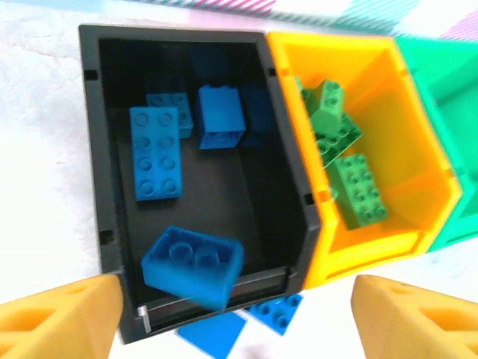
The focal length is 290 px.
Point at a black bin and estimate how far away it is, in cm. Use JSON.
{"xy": [94, 112], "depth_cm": 15.4}
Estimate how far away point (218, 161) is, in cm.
24.9
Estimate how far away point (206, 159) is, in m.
0.247
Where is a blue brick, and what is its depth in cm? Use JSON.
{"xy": [193, 265], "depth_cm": 15.5}
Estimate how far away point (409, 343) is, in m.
0.065
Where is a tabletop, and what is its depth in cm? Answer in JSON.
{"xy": [37, 186], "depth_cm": 21.0}
